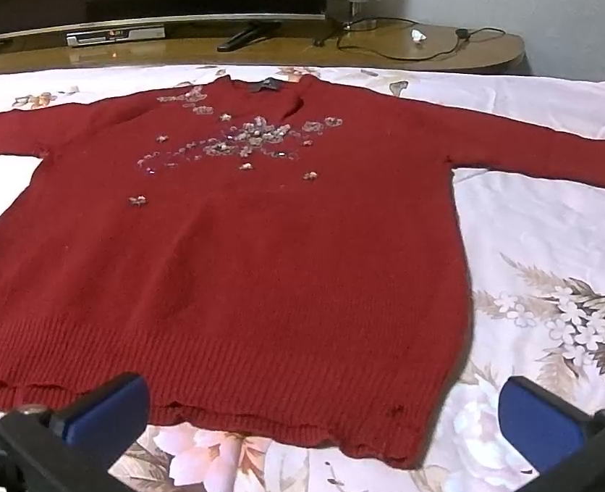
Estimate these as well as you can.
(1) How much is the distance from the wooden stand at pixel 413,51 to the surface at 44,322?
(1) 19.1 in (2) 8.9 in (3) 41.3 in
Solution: 3
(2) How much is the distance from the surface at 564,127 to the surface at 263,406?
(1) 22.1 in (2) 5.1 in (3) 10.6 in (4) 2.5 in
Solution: 1
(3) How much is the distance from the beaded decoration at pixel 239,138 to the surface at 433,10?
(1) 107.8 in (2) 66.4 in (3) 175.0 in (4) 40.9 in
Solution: 4
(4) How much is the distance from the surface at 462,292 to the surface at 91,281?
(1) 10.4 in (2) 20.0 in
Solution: 1
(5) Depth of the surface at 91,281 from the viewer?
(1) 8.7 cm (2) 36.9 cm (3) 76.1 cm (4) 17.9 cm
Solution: 2
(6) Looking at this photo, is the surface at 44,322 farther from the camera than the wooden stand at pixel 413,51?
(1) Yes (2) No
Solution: 2
